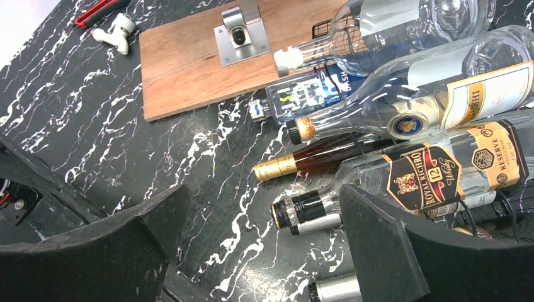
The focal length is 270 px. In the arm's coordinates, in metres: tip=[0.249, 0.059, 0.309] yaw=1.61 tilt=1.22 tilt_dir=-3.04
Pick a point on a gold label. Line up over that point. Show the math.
Gold label: pixel (497, 160)
Spot straight below the gripper: (288, 217)
Gap right in the picture ≈ 0.196 m
Gap up in the picture ≈ 0.044 m
Picture right, in the arm's axes = (cos(yaw), sin(yaw)) = (cos(1.61), sin(1.61)) = (-0.039, 0.999)
Picture up, in the arm's axes = (-sin(yaw), cos(yaw)) = (-0.999, -0.039)
Move = gap right · picture right + gap up · picture up = 0.196 · (-0.039, 0.999) + 0.044 · (-0.999, -0.039) = (-0.052, 0.194) m
Goal = tip + move = (0.249, 0.059) + (-0.052, 0.194) = (0.197, 0.253) m
Length of the move = √((-0.052)² + 0.194²) = 0.201 m
Lined up before moving (within 0.02 m)? 0.201 ≥ 0.02, so no
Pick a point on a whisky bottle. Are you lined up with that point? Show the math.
Whisky bottle: pixel (456, 83)
Spot straight below the gripper: (288, 217)
Gap right in the picture ≈ 0.167 m
Gap up in the picture ≈ 0.115 m
Picture right, in the arm's axes = (cos(yaw), sin(yaw)) = (cos(1.61), sin(1.61)) = (-0.039, 0.999)
Picture up, in the arm's axes = (-sin(yaw), cos(yaw)) = (-0.999, -0.039)
Move = gap right · picture right + gap up · picture up = 0.167 · (-0.039, 0.999) + 0.115 · (-0.999, -0.039) = (-0.121, 0.162) m
Goal = tip + move = (0.249, 0.059) + (-0.121, 0.162) = (0.128, 0.221) m
Length of the move = √((-0.121)² + 0.162²) = 0.202 m
Lined up (within 0.02 m)? 0.202 ≥ 0.02, so no
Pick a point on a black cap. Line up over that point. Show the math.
Black cap: pixel (291, 125)
Spot straight below the gripper: (288, 217)
Gap right in the picture ≈ 0.008 m
Gap up in the picture ≈ 0.098 m
Picture right, in the arm's axes = (cos(yaw), sin(yaw)) = (cos(1.61), sin(1.61)) = (-0.039, 0.999)
Picture up, in the arm's axes = (-sin(yaw), cos(yaw)) = (-0.999, -0.039)
Move = gap right · picture right + gap up · picture up = 0.008 · (-0.039, 0.999) + 0.098 · (-0.999, -0.039) = (-0.098, 0.004) m
Goal = tip + move = (0.249, 0.059) + (-0.098, 0.004) = (0.151, 0.063) m
Length of the move = √((-0.098)² + 0.004²) = 0.098 m
Lined up before moving (within 0.02 m)? 0.098 ≥ 0.02, so no
